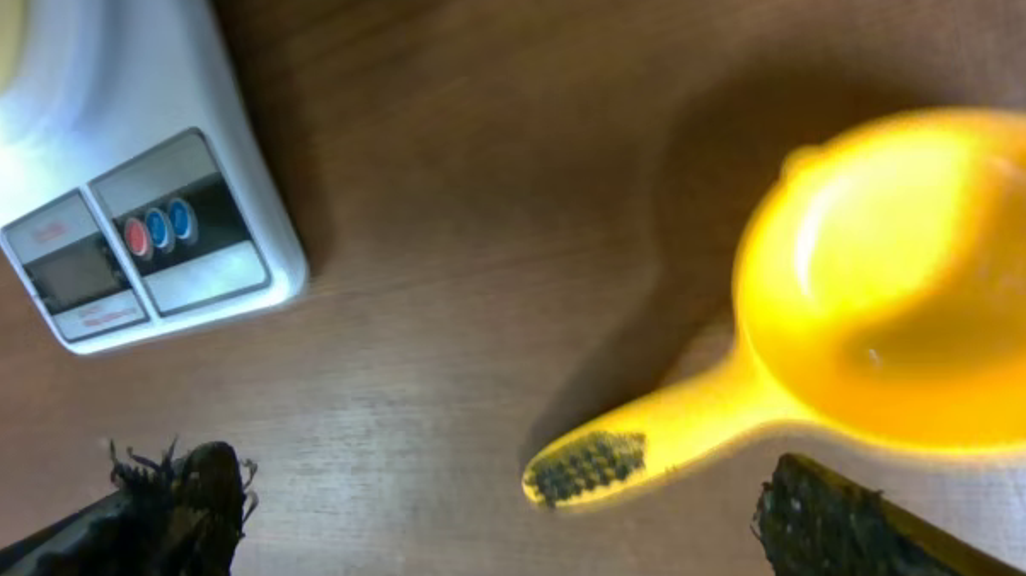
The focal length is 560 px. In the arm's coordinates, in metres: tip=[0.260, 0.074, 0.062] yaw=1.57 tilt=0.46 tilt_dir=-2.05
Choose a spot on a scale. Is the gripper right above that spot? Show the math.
Scale: pixel (133, 208)
Spot straight below the gripper: (611, 345)
Gap right in the image ~ -0.173 m
Gap up in the image ~ 0.032 m
Image right, in the arm's axes = (cos(yaw), sin(yaw)) = (cos(1.57), sin(1.57)) = (0.001, 1.000)
Image up, in the arm's axes = (-sin(yaw), cos(yaw)) = (-1.000, 0.001)
Move = gap right * image right + gap up * image up = -0.173 * (0.001, 1.000) + 0.032 * (-1.000, 0.001) = (-0.032, -0.173) m
Target = tip + move = (0.260, 0.074) + (-0.032, -0.173) = (0.228, -0.099) m
Length of the move = sqrt((-0.032)**2 + (-0.173)**2) = 0.176 m
Lined up (within 0.02 m)? 0.176 >= 0.02, so no
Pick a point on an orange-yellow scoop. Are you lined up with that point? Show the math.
Orange-yellow scoop: pixel (895, 351)
Spot straight below the gripper: (611, 345)
Gap right in the image ~ 0.066 m
Gap up in the image ~ 0.012 m
Image right, in the arm's axes = (cos(yaw), sin(yaw)) = (cos(1.57), sin(1.57)) = (0.001, 1.000)
Image up, in the arm's axes = (-sin(yaw), cos(yaw)) = (-1.000, 0.001)
Move = gap right * image right + gap up * image up = 0.066 * (0.001, 1.000) + 0.012 * (-1.000, 0.001) = (-0.012, 0.066) m
Target = tip + move = (0.260, 0.074) + (-0.012, 0.066) = (0.248, 0.140) m
Length of the move = sqrt((-0.012)**2 + 0.066**2) = 0.067 m
Lined up (within 0.02 m)? 0.067 >= 0.02, so no
